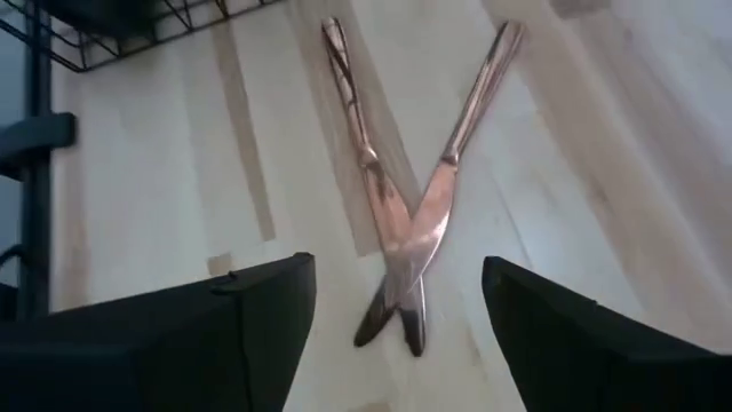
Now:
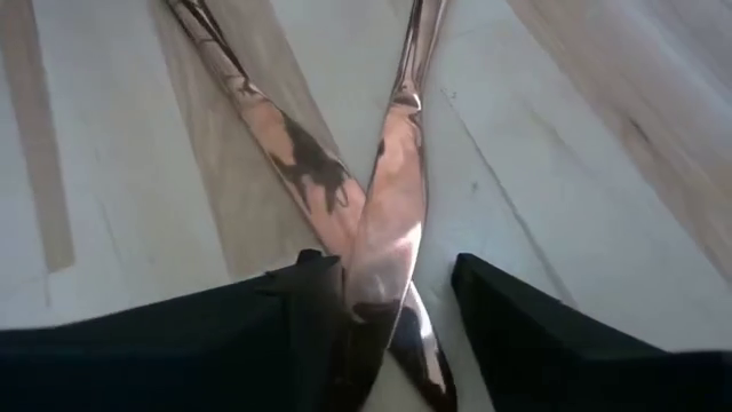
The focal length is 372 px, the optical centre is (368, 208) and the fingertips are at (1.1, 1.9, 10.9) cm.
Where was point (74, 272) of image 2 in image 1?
[277, 243]
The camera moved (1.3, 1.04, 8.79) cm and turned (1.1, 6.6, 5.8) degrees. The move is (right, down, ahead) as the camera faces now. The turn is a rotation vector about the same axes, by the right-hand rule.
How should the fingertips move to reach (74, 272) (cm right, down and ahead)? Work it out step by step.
Same point in image 1: (277, 243)
Lens distortion: small
Without the rotation = (277, 243) rotated by (-1.1, -6.6, -5.8) degrees = (234, 263)
Parallax in x = 234 - 74 = 160 px
Pixels from centre = 234 - 368 = -134 px
Depth = (focal length * move right - pixels from centre * move ahead) / parallax = (372 * 1.3 - (-134) * 8.79) / 160 = (483.6 - (-1177.86)) / 160 = 1661.46 / 160 = 10.4 cm
Right of the camera = (x - centre x) * depth / focal length = (74 - 368) * 10.4 / 372 = -8.2 cm
Down from the camera = (y - centre y) * depth / focal length = (272 - 208) * 10.4 / 372 = 1.8 cm
Offset = (right, down, depth) - fingertips = (-8.2, 1.8, 10.4) - (1.1, 1.9, 10.9) = (-9.3, -0.1, -0.5) cm
Would closing now pinch that exact spot? no
